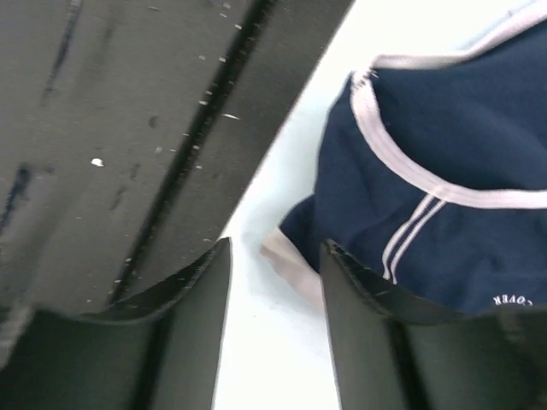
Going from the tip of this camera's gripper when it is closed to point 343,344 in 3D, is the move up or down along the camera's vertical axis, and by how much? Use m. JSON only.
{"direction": "down", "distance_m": 0.024}

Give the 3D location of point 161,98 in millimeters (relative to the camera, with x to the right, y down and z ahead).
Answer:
(-51, -48, 146)

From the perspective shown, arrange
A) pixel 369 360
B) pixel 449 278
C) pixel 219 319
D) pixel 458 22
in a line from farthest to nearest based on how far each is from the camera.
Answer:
pixel 449 278 > pixel 458 22 > pixel 219 319 > pixel 369 360

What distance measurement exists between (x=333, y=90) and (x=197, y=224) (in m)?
0.095

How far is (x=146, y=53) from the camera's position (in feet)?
0.458

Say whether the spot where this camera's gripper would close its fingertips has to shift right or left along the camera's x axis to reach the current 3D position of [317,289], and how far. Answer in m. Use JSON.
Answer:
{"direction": "right", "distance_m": 0.022}

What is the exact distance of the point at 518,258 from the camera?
16.7 centimetres

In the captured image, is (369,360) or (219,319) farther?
(219,319)

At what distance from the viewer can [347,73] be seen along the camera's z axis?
5.75 inches

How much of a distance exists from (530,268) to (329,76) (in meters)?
0.141

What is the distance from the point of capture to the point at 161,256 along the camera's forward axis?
0.615 ft

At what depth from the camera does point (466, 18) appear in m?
0.140

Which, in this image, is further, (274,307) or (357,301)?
(274,307)

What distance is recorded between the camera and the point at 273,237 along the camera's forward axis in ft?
0.551

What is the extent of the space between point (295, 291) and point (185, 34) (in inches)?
5.22

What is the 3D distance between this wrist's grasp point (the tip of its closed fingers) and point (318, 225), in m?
0.026

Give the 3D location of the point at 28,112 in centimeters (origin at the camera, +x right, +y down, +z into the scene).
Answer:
(-10.9, -4.2, 14.5)

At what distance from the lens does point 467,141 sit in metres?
0.151

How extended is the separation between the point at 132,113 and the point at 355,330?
0.419 feet

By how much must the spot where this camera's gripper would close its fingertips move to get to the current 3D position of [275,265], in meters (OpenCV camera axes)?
(0.000, 0.013, 0.023)

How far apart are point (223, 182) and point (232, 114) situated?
0.033m

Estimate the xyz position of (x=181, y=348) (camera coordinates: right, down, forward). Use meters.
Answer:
(-0.021, 0.032, 0.074)

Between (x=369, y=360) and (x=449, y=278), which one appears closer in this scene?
(x=369, y=360)

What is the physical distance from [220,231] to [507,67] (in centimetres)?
15.2

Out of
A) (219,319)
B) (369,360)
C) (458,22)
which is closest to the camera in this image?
(369,360)

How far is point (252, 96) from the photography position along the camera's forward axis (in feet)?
0.496

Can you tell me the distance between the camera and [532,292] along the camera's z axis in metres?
0.173
